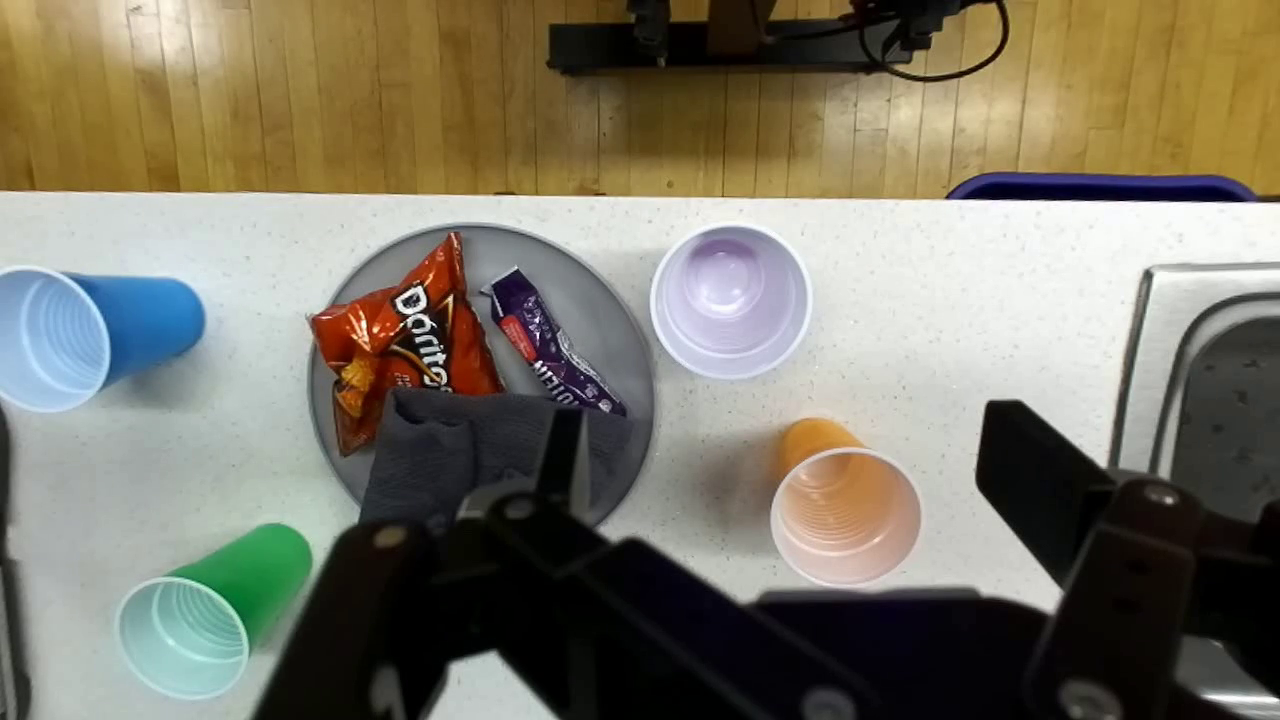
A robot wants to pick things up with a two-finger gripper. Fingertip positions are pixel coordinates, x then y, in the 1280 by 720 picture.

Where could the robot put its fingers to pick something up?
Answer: [[186, 549], [277, 640]]

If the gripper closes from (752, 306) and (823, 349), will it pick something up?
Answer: Yes

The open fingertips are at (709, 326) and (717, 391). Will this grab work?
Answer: Yes

